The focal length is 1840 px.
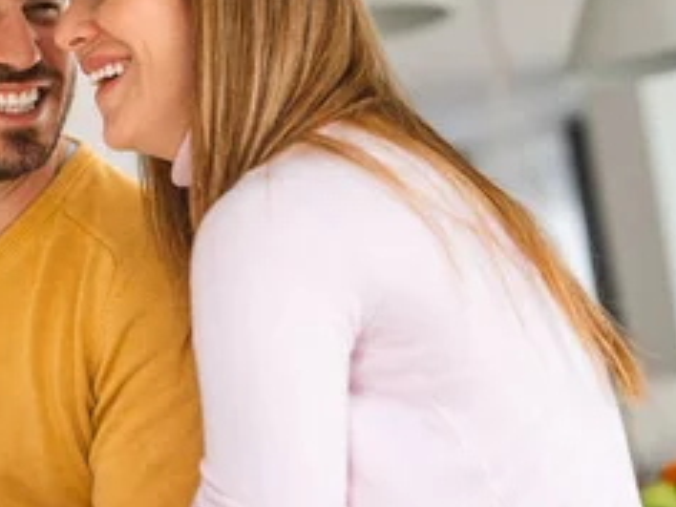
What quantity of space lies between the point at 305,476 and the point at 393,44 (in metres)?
6.36

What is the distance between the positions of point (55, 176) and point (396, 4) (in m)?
1.89

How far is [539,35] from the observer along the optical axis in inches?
313

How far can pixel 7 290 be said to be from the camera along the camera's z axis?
145 cm

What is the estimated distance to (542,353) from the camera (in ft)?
3.94

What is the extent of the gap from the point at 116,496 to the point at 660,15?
2830 mm

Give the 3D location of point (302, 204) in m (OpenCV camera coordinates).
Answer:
(-0.02, -0.03, 1.13)

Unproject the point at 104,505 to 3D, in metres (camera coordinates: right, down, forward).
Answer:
(-0.17, 0.19, 1.35)

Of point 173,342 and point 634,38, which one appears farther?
point 634,38

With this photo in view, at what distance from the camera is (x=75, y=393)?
1.41 m

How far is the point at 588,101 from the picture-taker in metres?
8.56

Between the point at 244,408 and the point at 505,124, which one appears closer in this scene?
the point at 244,408

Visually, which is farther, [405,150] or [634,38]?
[634,38]

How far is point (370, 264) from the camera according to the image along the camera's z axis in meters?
1.14

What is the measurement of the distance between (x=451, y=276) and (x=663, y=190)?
23.5 feet

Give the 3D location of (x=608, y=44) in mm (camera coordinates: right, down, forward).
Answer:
(583, -450, 3993)

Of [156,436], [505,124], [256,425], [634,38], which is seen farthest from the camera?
[505,124]

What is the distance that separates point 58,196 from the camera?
149 centimetres

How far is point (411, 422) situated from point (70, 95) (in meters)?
0.51

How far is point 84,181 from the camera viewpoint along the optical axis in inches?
59.7

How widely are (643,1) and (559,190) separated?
251 inches

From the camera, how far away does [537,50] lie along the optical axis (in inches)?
325

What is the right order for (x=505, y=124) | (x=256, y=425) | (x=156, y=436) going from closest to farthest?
1. (x=256, y=425)
2. (x=156, y=436)
3. (x=505, y=124)
